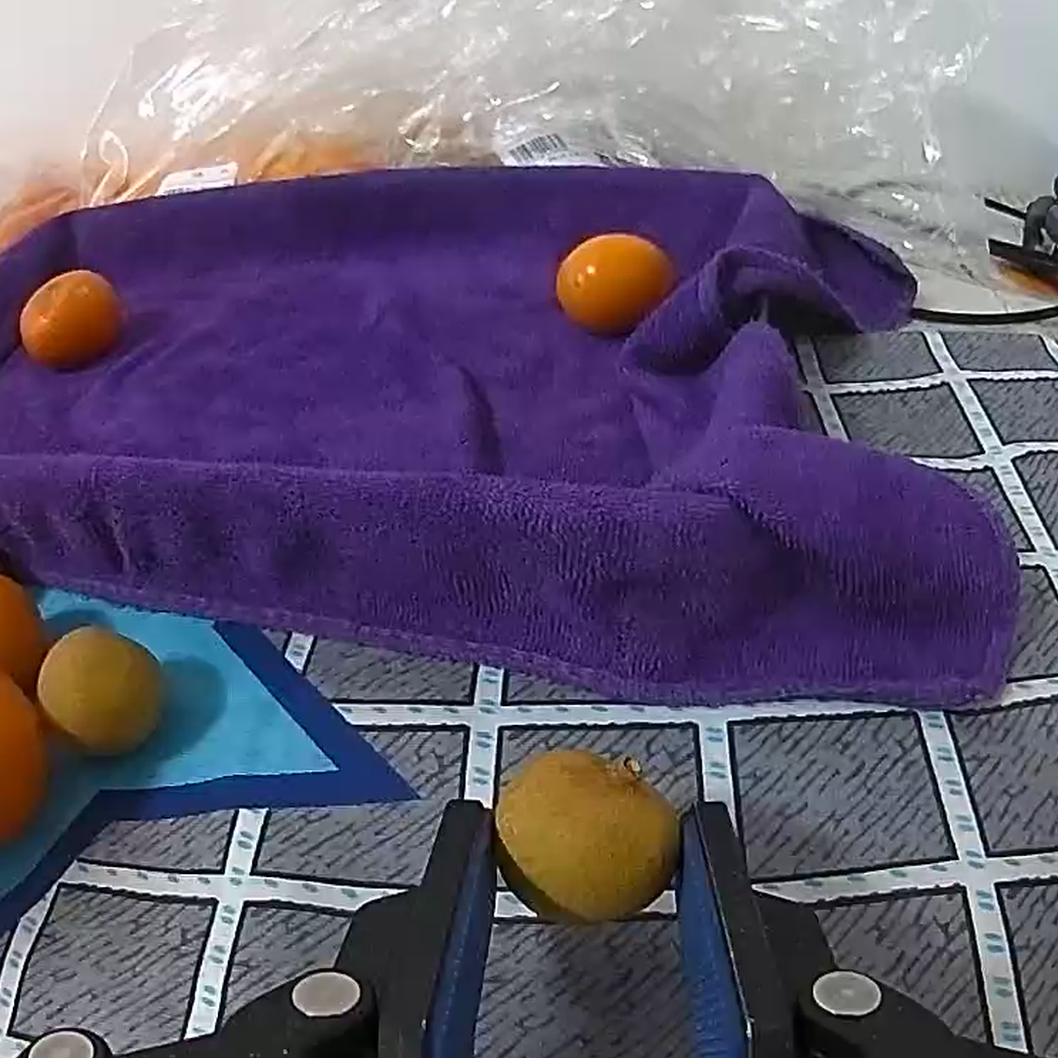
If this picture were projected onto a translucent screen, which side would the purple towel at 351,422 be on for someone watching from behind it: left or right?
right
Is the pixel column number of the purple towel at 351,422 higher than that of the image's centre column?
no
